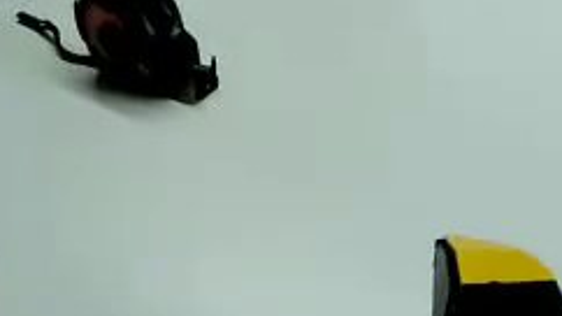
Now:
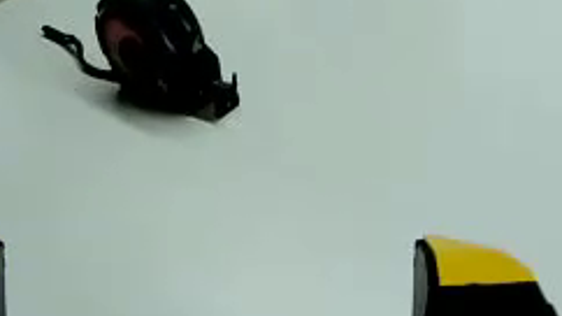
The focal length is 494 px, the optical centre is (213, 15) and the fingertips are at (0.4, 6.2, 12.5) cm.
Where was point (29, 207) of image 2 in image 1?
[12, 195]
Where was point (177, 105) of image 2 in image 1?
[159, 89]
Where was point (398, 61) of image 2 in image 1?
[374, 45]
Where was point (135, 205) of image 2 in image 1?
[120, 190]
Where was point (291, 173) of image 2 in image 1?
[274, 156]
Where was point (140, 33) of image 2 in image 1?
[121, 18]
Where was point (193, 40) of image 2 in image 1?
[173, 25]
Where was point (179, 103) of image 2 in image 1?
[161, 87]
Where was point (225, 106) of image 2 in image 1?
[205, 88]
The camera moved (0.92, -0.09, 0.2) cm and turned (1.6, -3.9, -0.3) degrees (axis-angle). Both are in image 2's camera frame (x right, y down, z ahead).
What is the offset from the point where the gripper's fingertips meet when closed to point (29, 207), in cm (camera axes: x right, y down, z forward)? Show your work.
Same point in image 1: (12, 195)
Lens distortion: significant, but it mostly cancels in the depth
With the camera's turn undone = (12, 195) rotated by (-1.6, 3.9, 0.3) degrees = (47, 205)
Disparity in x = 47 - 29 = 18 px
Pixels from centre = 47 - 213 = -166 px
Depth = (focal length × move right - pixels from centre × move ahead) / disparity = (494 × 0.92 - (-166) × 0.2) / 18 = (454.48 - (-33.2)) / 18 = 487.68 / 18 = 27.1 cm
Right of the camera ≈ -11.3 cm
Down from the camera ≈ 11.8 cm
From the fingertips = (right, down, depth) - fingertips = (-11.3, 11.8, 27.1) - (0.4, 6.2, 12.5) = (-11.7, 5.6, 14.6) cm
Would the fingertips close on that exact spot? no
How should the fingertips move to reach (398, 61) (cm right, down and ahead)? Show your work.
Same point in image 1: (374, 45)
Lens distortion: too large to triangulate
Depth ≈ 33.9 cm
Right of the camera ≈ 13.4 cm
Down from the camera ≈ 3.3 cm
From the fingertips = (right, down, depth) - fingertips = (13.4, 3.3, 33.9) - (0.4, 6.2, 12.5) = (13.0, -2.9, 21.4) cm
Would the fingertips close on that exact spot? no
